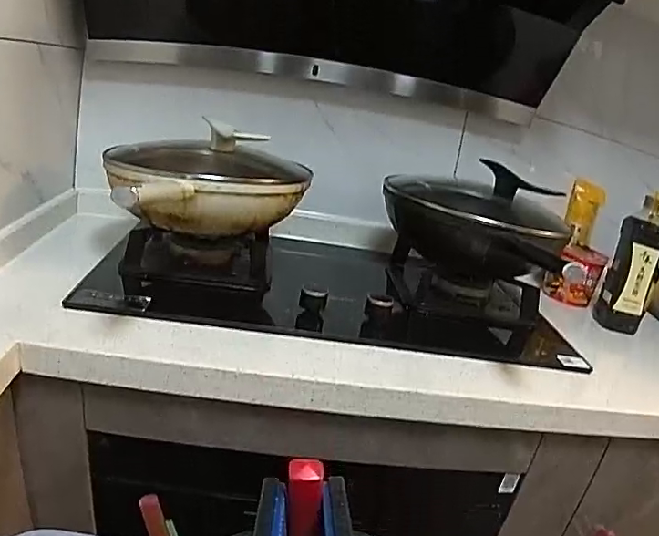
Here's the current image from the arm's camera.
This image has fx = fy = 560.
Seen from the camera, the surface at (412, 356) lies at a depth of 28.2 inches.
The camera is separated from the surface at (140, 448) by 25.7 inches.
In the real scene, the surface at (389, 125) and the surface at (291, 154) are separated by 8.2 inches, point to point.
